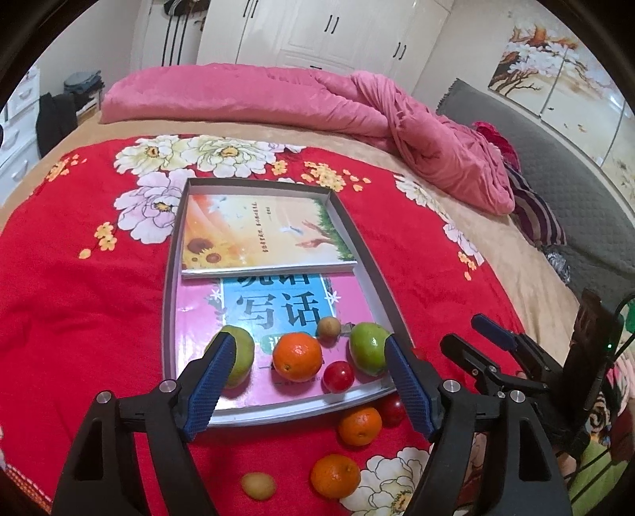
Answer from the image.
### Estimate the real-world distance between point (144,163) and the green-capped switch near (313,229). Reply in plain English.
I can't tell, because I don't see any green-capped switch.

